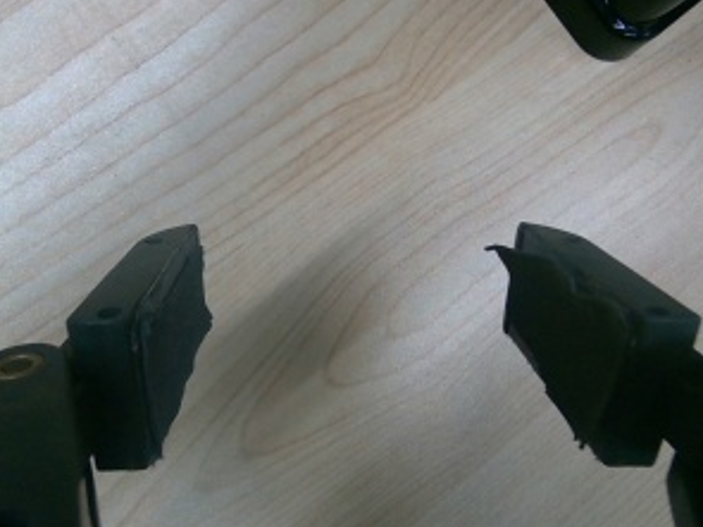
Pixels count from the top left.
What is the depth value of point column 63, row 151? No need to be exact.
14 centimetres
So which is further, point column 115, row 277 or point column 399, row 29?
point column 399, row 29
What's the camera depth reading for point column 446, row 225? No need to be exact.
15 centimetres
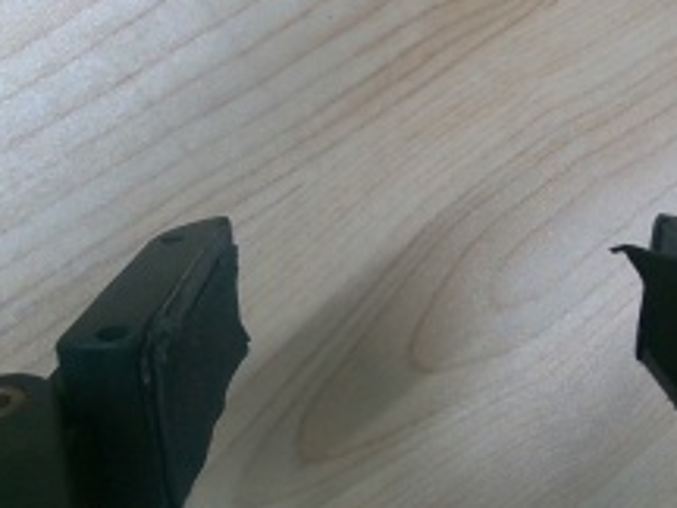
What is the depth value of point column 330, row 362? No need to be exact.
14 centimetres
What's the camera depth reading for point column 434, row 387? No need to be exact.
14 centimetres
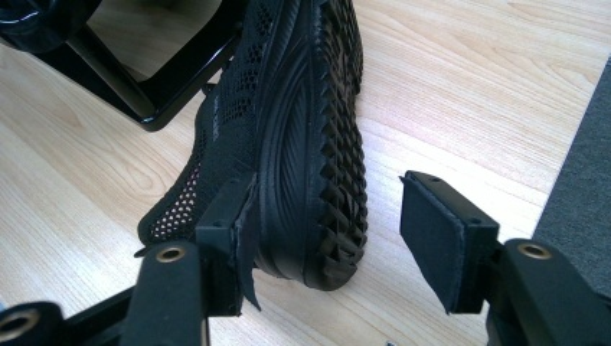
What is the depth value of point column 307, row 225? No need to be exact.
12 centimetres
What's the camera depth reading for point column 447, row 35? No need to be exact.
26 centimetres
